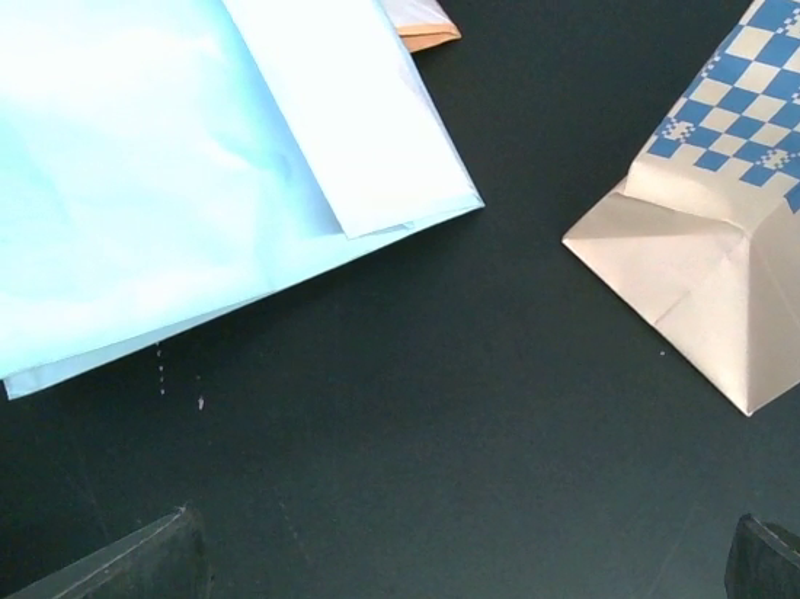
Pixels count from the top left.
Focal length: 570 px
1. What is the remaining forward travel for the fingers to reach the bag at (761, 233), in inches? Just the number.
8.5
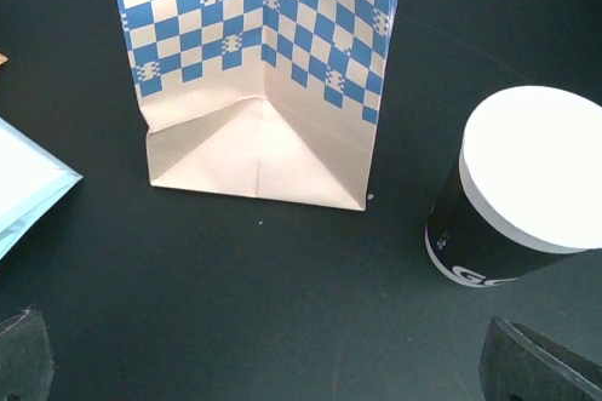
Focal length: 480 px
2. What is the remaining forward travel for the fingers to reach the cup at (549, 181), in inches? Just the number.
5.0
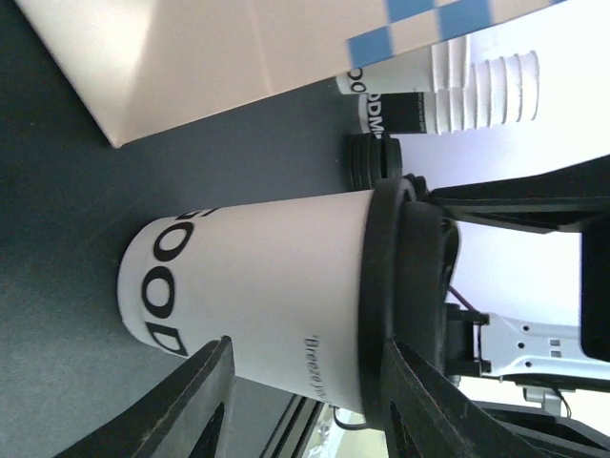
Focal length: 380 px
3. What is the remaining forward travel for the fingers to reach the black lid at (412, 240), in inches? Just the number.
1.0
